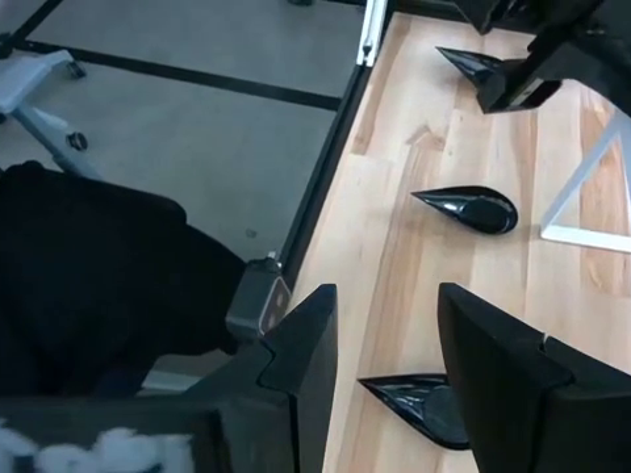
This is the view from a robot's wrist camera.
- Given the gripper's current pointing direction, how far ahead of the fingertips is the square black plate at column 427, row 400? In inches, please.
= 5.4
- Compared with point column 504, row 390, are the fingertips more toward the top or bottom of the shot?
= top
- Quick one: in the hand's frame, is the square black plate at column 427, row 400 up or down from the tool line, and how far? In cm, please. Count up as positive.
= -15.2
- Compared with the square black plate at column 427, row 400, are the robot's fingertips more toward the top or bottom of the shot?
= top
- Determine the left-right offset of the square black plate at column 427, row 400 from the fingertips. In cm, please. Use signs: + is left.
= -3.7
